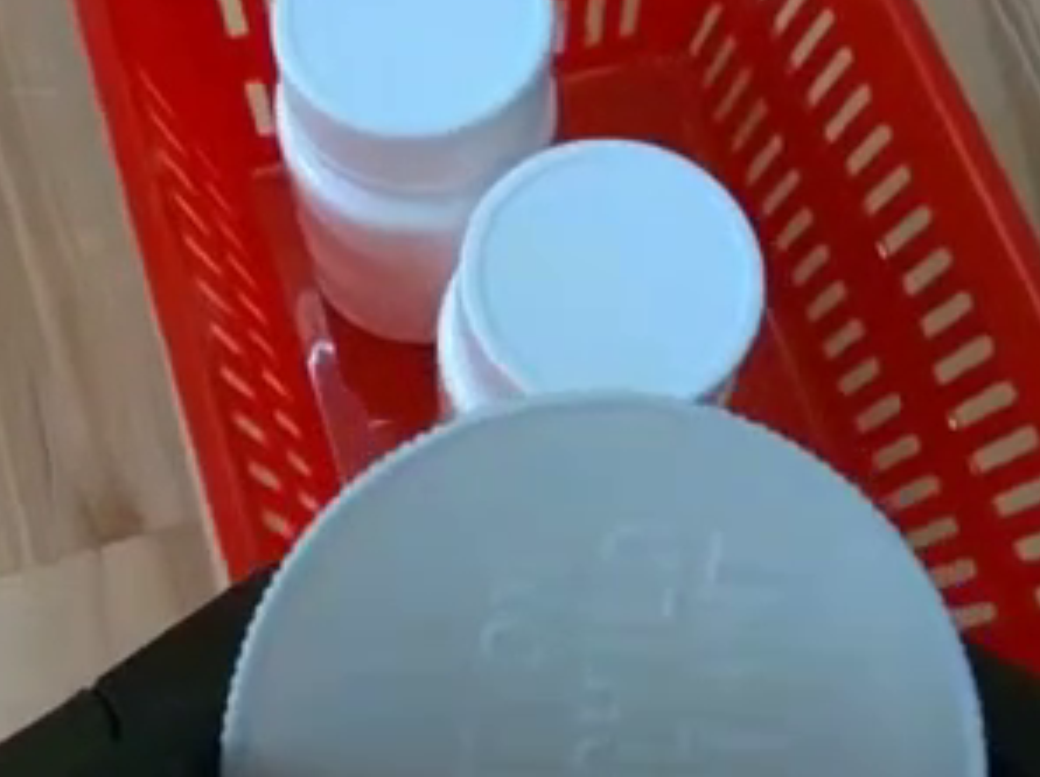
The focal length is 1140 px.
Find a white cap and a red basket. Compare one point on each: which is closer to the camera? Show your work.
White cap: pixel (604, 771), depth ≈ 6.7 cm
Red basket: pixel (751, 57), depth ≈ 19.3 cm
Compare the depths: 6.7 < 19.3
Closer: white cap
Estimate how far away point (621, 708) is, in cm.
6.7
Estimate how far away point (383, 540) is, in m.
0.070
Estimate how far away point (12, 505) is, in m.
0.196
